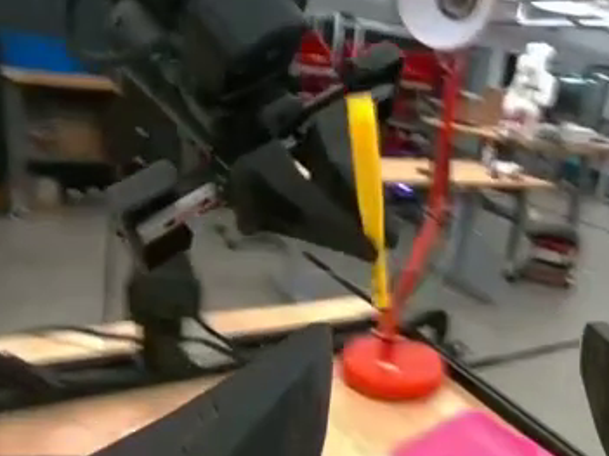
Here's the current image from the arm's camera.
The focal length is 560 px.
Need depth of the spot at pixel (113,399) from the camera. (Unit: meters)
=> 0.685 m
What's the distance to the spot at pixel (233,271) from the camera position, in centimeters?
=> 338.5 cm
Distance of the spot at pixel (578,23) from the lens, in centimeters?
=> 491.2 cm
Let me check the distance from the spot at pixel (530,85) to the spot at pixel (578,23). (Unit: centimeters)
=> 220.8 cm
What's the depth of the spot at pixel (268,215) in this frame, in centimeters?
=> 29.9 cm
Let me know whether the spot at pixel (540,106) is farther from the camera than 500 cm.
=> Nope
